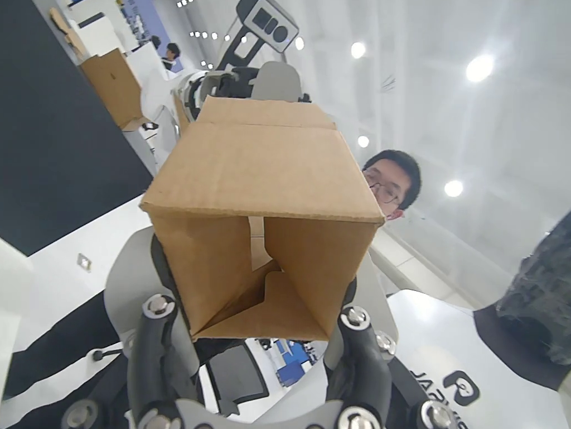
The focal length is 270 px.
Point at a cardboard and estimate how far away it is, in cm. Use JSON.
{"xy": [108, 71], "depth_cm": 79.9}
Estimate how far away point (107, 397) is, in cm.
7.4
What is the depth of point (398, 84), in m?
3.593
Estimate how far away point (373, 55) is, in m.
3.662
